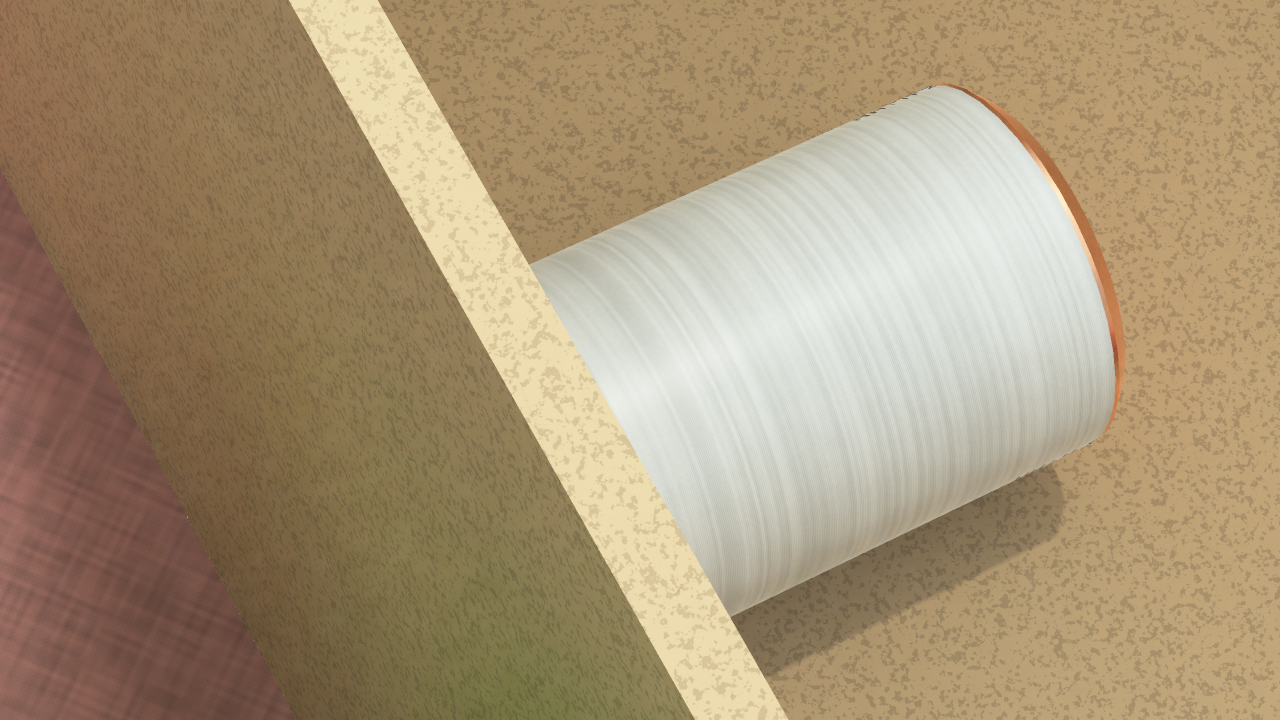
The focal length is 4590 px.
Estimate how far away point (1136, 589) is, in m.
0.885
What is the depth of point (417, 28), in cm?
90.9
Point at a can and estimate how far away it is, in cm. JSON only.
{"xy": [849, 336], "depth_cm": 81.7}
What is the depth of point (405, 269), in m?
0.667
